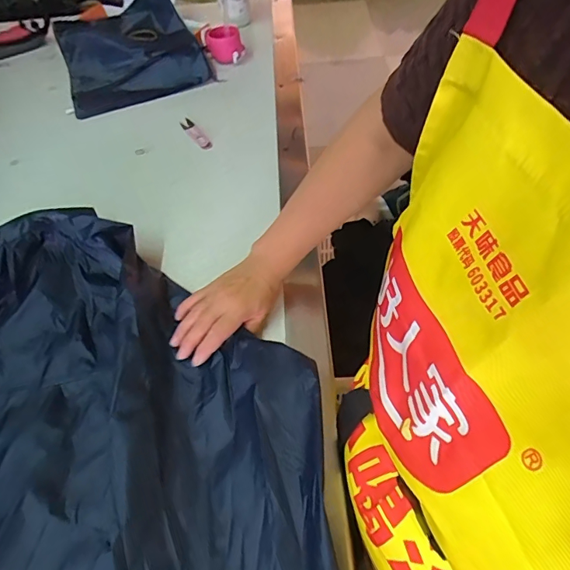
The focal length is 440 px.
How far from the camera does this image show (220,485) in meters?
0.413

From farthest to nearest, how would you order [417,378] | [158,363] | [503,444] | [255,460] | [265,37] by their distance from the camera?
[265,37], [158,363], [255,460], [417,378], [503,444]

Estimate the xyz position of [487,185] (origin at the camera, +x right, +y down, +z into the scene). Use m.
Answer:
(0.104, -0.051, 0.226)

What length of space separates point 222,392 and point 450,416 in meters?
0.291

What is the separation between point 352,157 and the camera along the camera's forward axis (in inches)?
17.48

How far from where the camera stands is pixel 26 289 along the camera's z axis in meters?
0.544

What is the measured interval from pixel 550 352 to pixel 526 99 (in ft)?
0.395

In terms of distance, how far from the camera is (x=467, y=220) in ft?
0.773

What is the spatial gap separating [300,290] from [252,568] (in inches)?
11.94

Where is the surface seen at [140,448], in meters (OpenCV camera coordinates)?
(-0.138, 0.155, 0.418)

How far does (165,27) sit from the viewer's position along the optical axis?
0.974m

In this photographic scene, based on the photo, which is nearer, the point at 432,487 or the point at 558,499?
the point at 558,499

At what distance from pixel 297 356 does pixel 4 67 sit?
98.1cm

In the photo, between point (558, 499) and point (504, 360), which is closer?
point (558, 499)

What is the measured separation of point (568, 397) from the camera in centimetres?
17.4

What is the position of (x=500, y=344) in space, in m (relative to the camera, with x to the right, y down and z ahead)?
(0.098, 0.027, 0.199)

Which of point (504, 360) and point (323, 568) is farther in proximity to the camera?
point (323, 568)

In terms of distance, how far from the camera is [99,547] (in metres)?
0.397

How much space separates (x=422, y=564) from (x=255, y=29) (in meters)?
1.056

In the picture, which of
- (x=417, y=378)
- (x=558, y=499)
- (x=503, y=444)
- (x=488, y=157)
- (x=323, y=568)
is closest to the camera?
(x=558, y=499)

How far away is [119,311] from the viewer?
500 millimetres

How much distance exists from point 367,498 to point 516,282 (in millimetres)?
229

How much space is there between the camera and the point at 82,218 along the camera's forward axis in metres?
0.558
